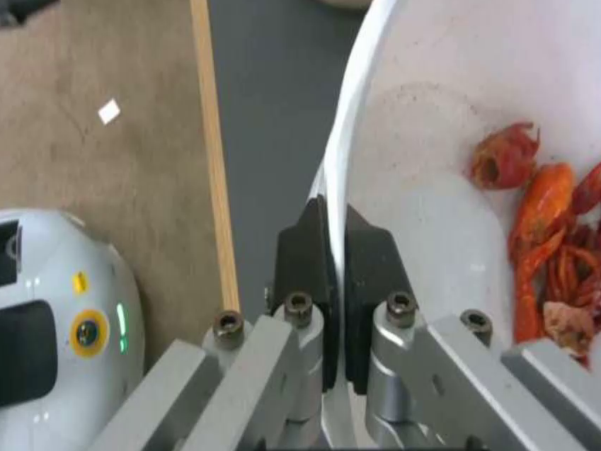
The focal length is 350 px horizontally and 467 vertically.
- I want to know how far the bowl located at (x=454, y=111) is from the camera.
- Around 7.8 in.
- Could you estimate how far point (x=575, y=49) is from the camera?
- Point (x=575, y=49) sits about 7.3 in away.
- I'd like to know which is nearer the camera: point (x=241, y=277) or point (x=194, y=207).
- The nearer one is point (x=241, y=277).
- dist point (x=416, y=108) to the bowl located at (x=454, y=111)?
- The distance is about 1.1 in.
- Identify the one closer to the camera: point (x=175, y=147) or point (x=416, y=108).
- The nearer one is point (x=416, y=108).
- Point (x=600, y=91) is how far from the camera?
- I'd estimate 7.5 in.
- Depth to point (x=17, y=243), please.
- 33.0 in.
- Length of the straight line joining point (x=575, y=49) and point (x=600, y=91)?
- Roughly 1.0 in.
